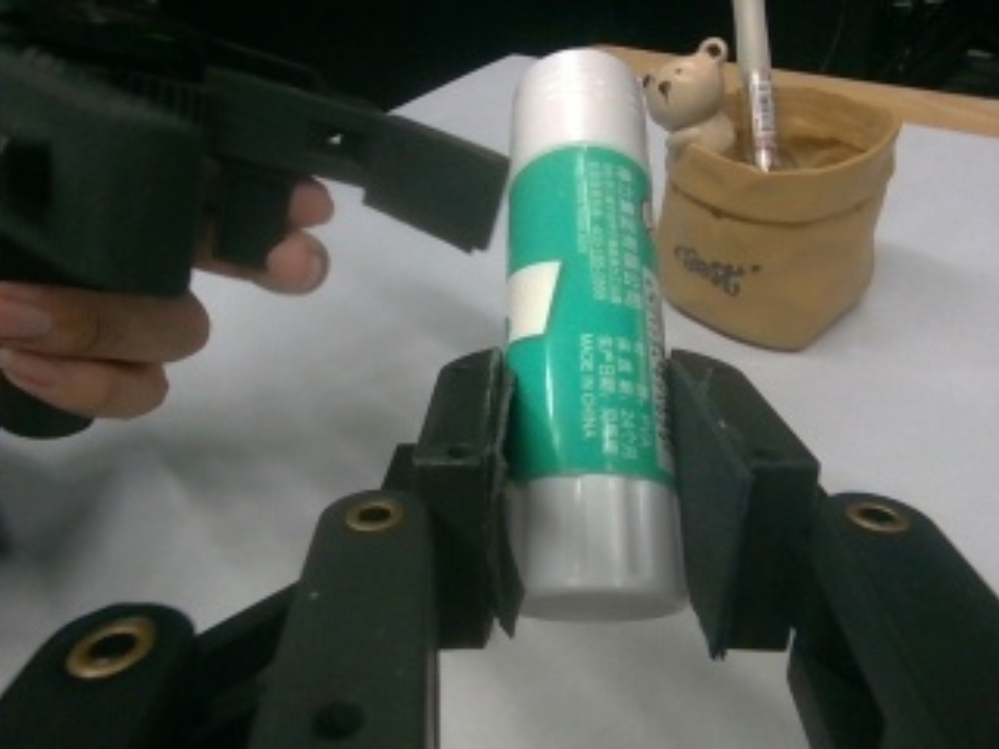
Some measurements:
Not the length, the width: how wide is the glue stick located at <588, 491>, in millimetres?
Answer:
19 millimetres.
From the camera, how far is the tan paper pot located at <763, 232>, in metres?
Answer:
0.232 metres.
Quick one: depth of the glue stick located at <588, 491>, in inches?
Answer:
3.0 inches.
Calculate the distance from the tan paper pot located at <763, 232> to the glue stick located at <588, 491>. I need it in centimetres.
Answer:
18.5 centimetres.
